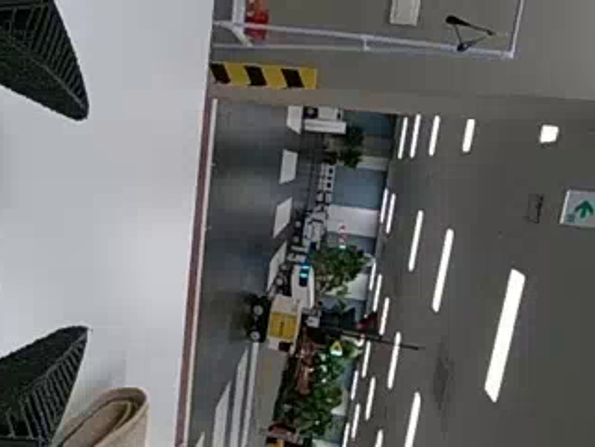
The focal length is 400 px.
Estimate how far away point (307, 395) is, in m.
10.28
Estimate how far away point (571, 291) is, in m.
2.81
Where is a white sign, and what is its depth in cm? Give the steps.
Location: (584, 211)
Edges: (582, 225), (587, 192)
Size in pixels = √((587 - 582)² + (225 - 192)²) = 33 px
True size ≈ 21.1 cm
Distance = focal length · true size / size in pixels = 400 · 21.1 / 33 = 255.8 cm
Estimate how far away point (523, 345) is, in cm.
333.7
